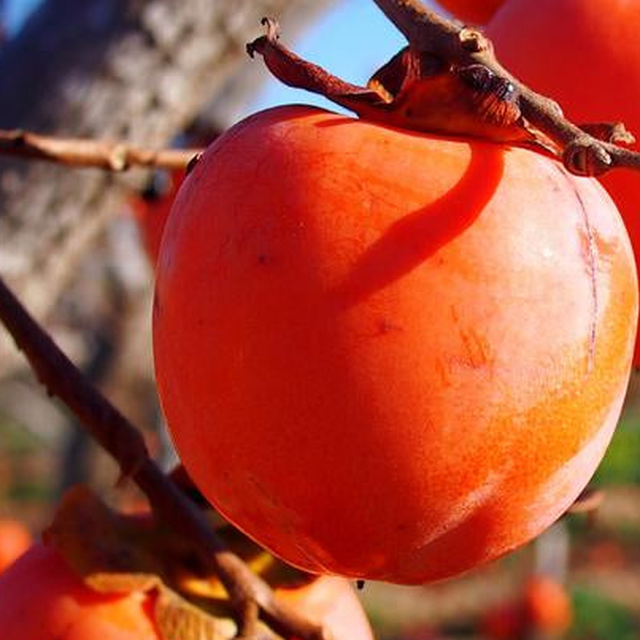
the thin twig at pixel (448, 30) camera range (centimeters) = 27.8
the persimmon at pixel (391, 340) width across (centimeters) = 7.7
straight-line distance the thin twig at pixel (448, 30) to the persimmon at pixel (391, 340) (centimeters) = 4.8
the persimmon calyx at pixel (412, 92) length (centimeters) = 5.2
